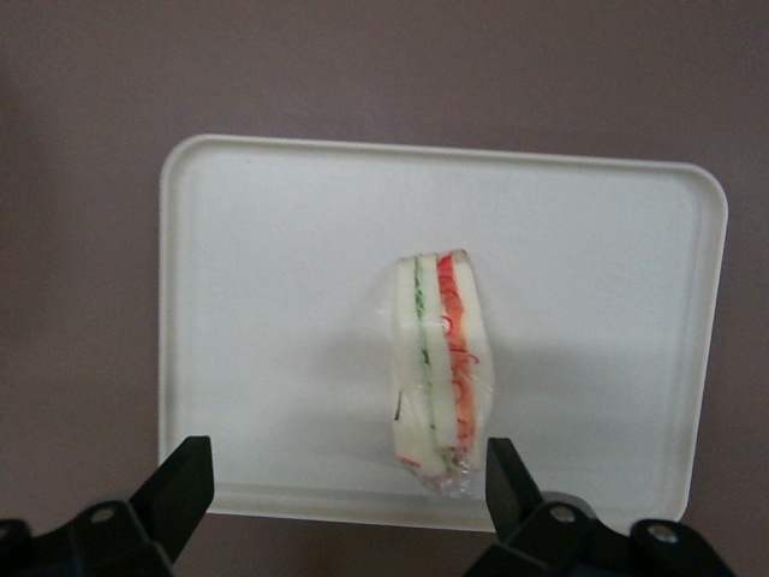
[request] what in-plane offset gets the end effector aligned with the tray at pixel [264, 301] in the wrist cam view
No need to be exact.
[reply] 7 cm to the left; 2 cm up
[request] How far is the fingertip position from the sandwich? No need to be exact.
[reply] 12 cm
[request] how much further does the gripper need to advance to be level with the tray
No need to be exact.
[reply] 17 cm
